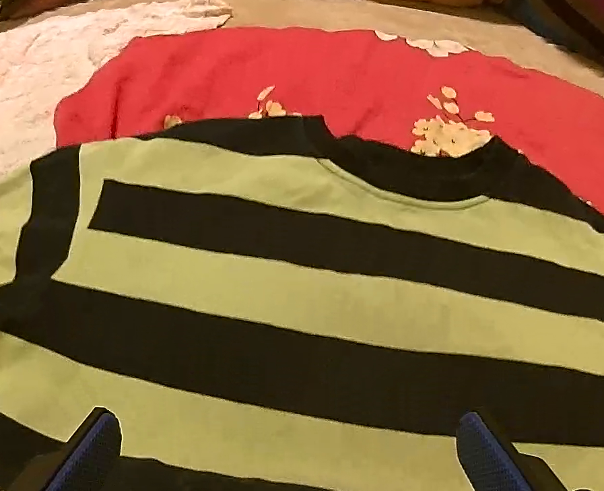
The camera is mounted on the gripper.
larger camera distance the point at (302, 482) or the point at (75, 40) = The point at (75, 40)
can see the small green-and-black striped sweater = Yes
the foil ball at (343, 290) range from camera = Not found
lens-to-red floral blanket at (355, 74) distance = 0.373 m
